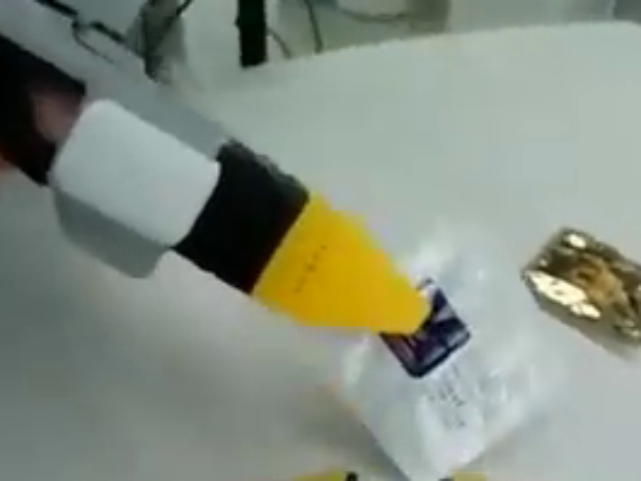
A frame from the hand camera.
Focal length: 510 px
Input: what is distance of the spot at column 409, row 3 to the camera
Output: ~313.9 centimetres
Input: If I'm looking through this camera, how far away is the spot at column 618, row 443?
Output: ~14.5 centimetres
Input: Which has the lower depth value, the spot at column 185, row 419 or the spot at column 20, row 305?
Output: The spot at column 185, row 419
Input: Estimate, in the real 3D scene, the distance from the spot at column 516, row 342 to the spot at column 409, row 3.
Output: ~344.1 centimetres
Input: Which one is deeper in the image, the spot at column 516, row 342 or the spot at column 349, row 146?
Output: The spot at column 349, row 146
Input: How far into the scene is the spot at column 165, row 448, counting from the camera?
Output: ~15.4 centimetres
